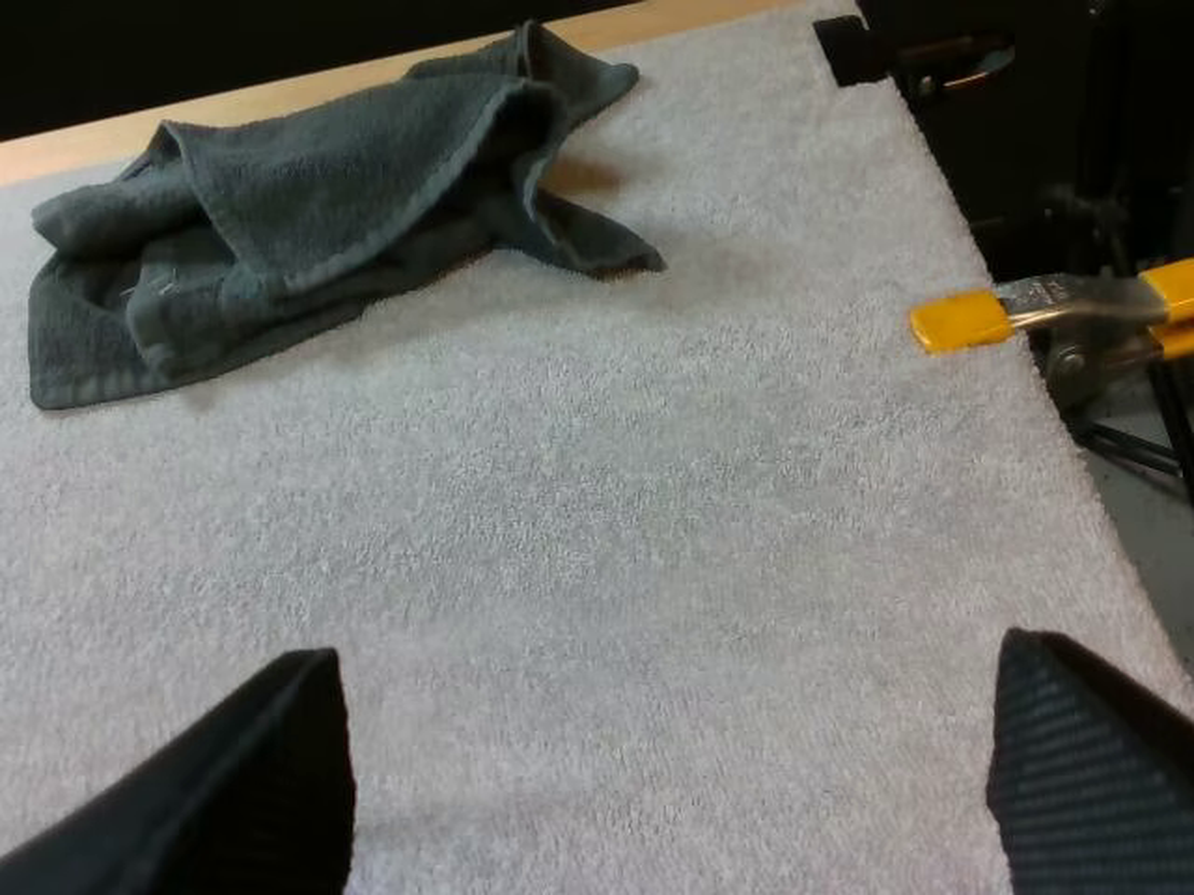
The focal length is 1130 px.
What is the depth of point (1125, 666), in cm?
35.6
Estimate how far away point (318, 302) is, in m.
0.542
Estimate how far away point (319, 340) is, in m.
0.546
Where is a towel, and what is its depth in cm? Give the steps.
Position in the image: (250, 237)
Opposite edges: (35, 282), (555, 155)
Size in the image = sqrt((555 - 35)**2 + (282 - 155)**2) = 535 px
Physical size ~ 26.6 cm
Depth = focal length * physical size / size in the image = 1130 * 26.6 / 535 = 56.2 cm
